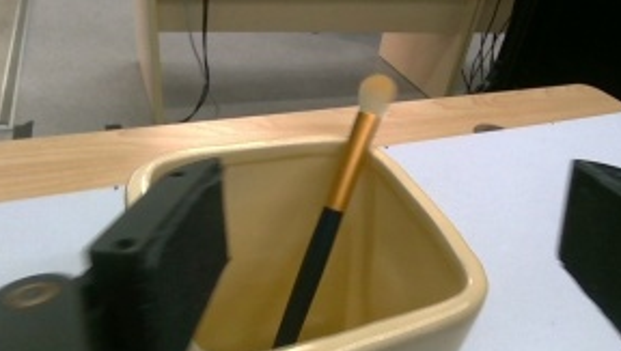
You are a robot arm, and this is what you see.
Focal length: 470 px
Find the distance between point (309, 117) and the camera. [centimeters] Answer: Close to 44.6 cm.
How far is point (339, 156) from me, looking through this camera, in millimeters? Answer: The camera is 167 mm from point (339, 156).
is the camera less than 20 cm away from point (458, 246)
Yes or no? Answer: yes
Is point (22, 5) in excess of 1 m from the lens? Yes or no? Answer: yes
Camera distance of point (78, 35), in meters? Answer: It's about 2.221 m away.
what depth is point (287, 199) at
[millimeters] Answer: 170 mm, roughly.
